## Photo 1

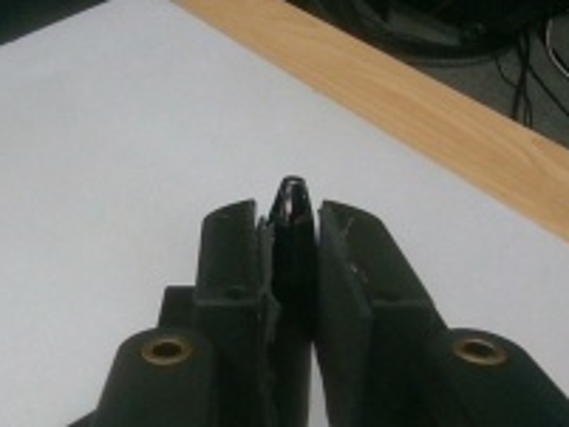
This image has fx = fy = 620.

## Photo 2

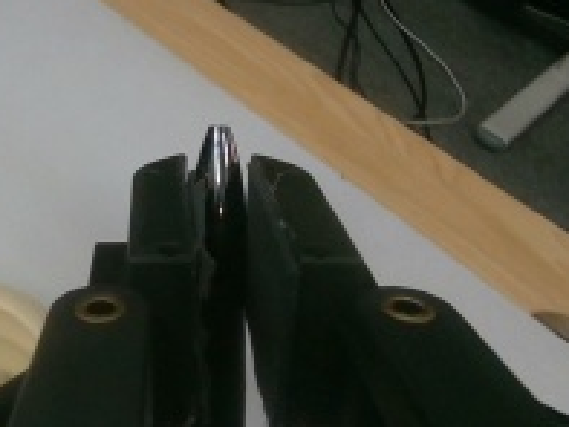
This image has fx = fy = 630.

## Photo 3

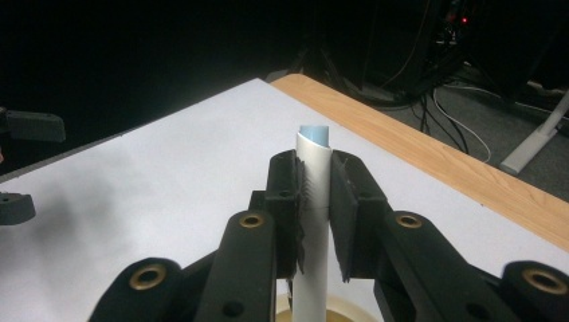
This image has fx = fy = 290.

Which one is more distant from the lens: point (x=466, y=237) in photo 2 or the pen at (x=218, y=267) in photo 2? I think point (x=466, y=237) in photo 2.
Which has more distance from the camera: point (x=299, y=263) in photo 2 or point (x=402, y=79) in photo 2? The farther one is point (x=402, y=79) in photo 2.
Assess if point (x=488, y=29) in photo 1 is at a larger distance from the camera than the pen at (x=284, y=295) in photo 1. Yes.
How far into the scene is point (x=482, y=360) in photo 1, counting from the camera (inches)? Close to 2.8 inches.
